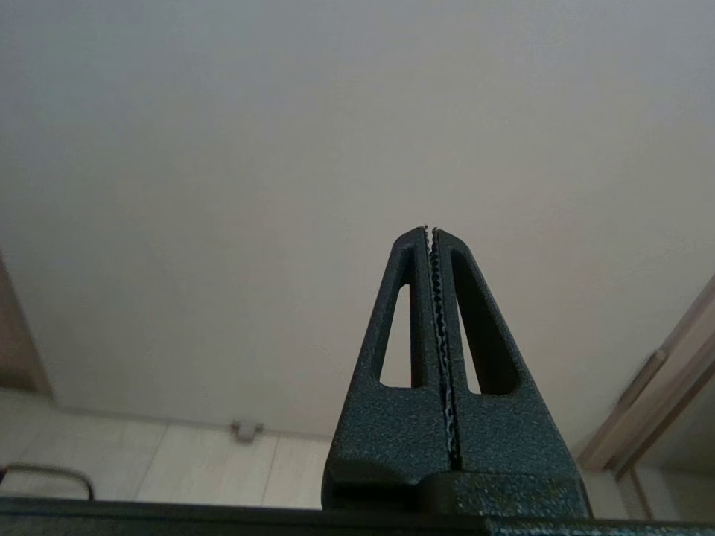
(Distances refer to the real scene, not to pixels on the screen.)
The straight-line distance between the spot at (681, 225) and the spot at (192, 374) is 70 cm.
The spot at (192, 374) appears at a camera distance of 76 cm.
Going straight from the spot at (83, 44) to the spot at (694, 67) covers 58 cm.
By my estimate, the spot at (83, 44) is 47 cm from the camera.
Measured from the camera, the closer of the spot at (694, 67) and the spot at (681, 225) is the spot at (694, 67).
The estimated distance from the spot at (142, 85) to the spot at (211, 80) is 7 cm.
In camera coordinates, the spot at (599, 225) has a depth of 55 cm.
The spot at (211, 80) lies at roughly 48 cm from the camera.
